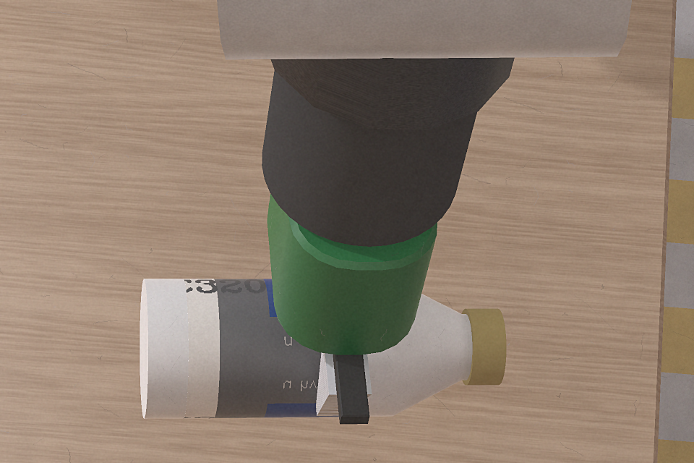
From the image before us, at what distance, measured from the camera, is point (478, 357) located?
34.23 inches

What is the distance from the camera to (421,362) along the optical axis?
858 millimetres

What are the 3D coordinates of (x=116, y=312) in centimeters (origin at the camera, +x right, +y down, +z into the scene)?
(-10.3, 3.6, 100.9)

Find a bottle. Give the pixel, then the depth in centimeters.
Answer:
[274, 375], 84.7 centimeters

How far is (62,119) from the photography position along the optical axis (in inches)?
41.03

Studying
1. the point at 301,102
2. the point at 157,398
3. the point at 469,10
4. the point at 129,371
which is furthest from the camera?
the point at 129,371

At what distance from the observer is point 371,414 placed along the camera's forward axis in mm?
870

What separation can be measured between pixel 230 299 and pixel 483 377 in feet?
0.343

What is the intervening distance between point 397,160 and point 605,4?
0.369 ft

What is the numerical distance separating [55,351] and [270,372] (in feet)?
0.611

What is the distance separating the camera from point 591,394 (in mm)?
994

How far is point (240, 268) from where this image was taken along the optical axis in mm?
1016

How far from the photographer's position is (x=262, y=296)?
854mm

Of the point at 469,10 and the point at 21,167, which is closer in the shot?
the point at 469,10

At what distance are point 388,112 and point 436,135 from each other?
0.105 ft

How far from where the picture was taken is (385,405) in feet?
2.830

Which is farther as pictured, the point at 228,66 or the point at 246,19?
the point at 228,66

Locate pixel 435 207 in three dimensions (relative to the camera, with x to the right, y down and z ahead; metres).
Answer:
(0.030, -0.008, 0.762)
